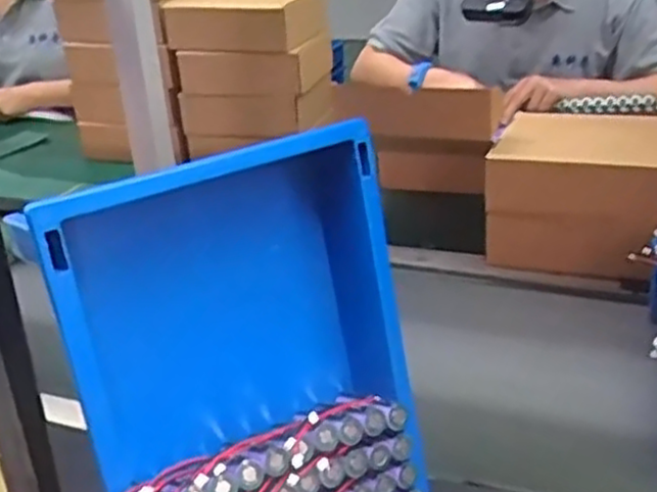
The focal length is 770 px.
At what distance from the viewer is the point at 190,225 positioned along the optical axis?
496 mm

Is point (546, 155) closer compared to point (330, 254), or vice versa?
point (330, 254)

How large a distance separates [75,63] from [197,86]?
20.7 centimetres

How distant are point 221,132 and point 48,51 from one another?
0.559 meters

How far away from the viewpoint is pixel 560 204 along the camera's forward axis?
3.057ft

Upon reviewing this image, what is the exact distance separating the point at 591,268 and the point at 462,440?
380mm

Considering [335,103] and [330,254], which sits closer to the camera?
[330,254]

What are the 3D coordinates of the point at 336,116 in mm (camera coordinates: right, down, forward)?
(11, -176, 1051)

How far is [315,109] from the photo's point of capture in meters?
1.082

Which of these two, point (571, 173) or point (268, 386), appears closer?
point (268, 386)

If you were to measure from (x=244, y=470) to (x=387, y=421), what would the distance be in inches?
4.20

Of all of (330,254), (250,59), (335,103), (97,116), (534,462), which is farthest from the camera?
(97,116)

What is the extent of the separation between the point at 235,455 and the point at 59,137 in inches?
48.15

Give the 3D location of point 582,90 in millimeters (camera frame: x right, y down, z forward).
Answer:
(446, -273, 1338)

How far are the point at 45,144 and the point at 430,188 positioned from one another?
2.564 ft

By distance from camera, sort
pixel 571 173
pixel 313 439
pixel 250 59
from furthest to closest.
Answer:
1. pixel 250 59
2. pixel 571 173
3. pixel 313 439

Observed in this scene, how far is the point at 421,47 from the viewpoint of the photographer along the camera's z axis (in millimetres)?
1382

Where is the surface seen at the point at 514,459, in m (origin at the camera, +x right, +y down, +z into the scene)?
(0.157, 0.181, 0.646)

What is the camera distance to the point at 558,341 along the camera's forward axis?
0.826 metres

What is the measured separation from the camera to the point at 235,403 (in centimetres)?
55.0

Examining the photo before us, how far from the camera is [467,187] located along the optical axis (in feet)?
4.003

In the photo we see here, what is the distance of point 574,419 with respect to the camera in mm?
697

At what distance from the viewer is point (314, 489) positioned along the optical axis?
494 mm
